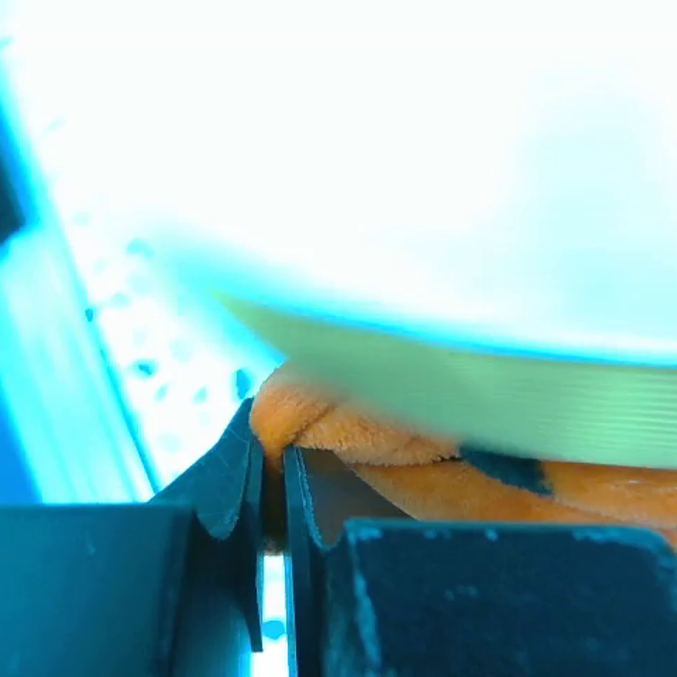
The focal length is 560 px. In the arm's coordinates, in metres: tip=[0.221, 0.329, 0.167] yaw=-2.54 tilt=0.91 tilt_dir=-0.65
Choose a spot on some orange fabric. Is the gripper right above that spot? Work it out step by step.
Orange fabric: at (294, 415)
Where the gripper would land: (388, 373)
Error right in the image ≈ 0.016 m, after correcting for the viewing angle (in raw pixels, the point is left of the landing spot)
Error up in the image ≈ 0.004 m
Image right, in the arm's axes = (cos(yaw), sin(yaw)) = (cos(-2.54), sin(-2.54)) = (-0.824, -0.566)
Image up, in the arm's axes = (-sin(yaw), cos(yaw)) = (0.566, -0.824)
Move = error right * image right + error up * image up = 0.016 * (-0.824, -0.566) + 0.004 * (0.566, -0.824) = (-0.011, -0.012) m
New position = tip + move = (0.221, 0.329) + (-0.011, -0.012) = (0.210, 0.317) m
Length of the move = sqrt((-0.011)^2 + (-0.012)^2) = 0.016 m
Lined up (within 0.02 m)? 0.016 < 0.02, so yes
